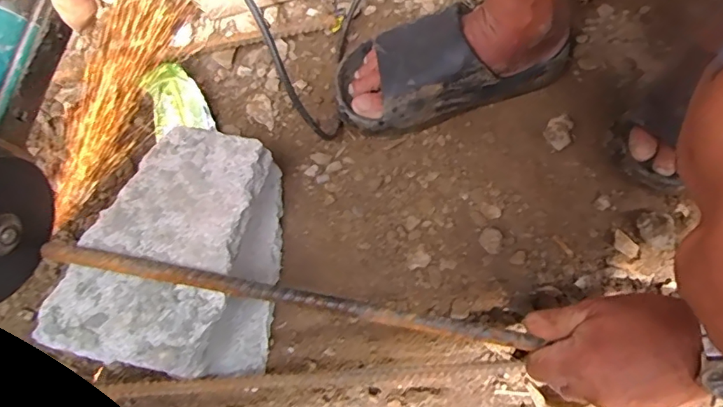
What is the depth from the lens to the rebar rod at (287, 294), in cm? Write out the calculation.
Opposite edges: (40, 247), (544, 345)
True size across the line of sight ≈ 37.0 cm
Size in pixels = √((544 - 40)² + (345 - 247)²) = 513 px
Focal length ≈ 490 px
Depth = focal length · true size / size in pixels = 490 · 37.0 / 513 = 35.3 cm
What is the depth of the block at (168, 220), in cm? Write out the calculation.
Opposite edges: (39, 309), (274, 309)
True size across the line of sight ≈ 20.2 cm
Size in pixels = 274 - 39 = 235 px
Depth = focal length · true size / size in pixels = 490 · 20.2 / 235 = 42.1 cm
